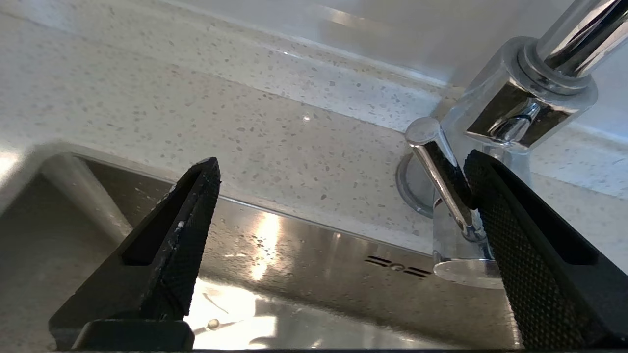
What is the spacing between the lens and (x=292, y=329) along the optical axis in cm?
36.8

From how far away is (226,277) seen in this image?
14.55 inches

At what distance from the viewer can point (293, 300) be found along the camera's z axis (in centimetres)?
37.8

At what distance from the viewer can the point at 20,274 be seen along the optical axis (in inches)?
7.60

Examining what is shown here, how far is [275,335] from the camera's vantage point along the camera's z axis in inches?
14.19

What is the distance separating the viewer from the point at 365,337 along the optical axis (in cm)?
37.9

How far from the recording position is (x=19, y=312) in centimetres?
20.2

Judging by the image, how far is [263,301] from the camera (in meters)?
0.377

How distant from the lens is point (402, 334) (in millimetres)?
384
